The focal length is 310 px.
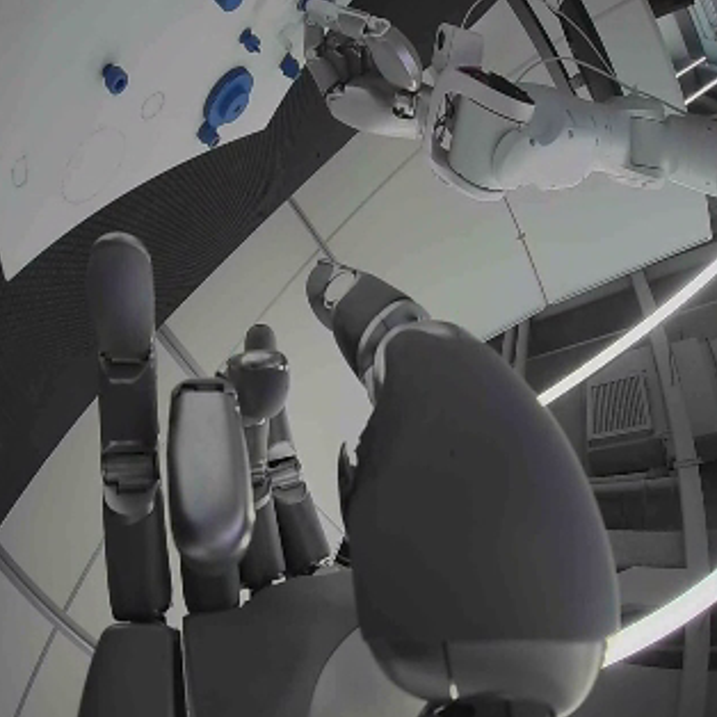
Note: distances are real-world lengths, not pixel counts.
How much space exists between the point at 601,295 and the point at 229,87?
3729 mm

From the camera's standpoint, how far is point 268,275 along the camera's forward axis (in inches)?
69.53

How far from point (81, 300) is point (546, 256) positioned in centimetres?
185.6

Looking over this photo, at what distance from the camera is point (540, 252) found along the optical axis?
1498 millimetres

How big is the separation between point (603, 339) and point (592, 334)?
145 millimetres

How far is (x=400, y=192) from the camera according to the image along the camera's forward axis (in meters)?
1.673

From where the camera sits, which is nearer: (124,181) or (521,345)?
(124,181)

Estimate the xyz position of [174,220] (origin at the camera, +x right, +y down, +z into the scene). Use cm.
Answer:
(-28.5, -18.1, 42.1)

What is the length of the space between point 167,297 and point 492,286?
1.573 metres

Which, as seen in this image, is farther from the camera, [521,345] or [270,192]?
[521,345]

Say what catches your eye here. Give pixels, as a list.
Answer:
- board [76, 10]

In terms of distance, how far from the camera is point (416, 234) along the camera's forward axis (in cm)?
171.0

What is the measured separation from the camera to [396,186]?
1.666 m

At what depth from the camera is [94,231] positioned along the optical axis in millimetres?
242

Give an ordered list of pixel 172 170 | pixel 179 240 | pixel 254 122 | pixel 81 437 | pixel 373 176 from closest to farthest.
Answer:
pixel 172 170
pixel 254 122
pixel 179 240
pixel 81 437
pixel 373 176

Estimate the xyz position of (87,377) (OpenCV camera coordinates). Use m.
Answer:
(-0.534, 0.018, 0.469)

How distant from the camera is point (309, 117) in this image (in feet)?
1.938

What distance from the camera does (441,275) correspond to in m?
1.727
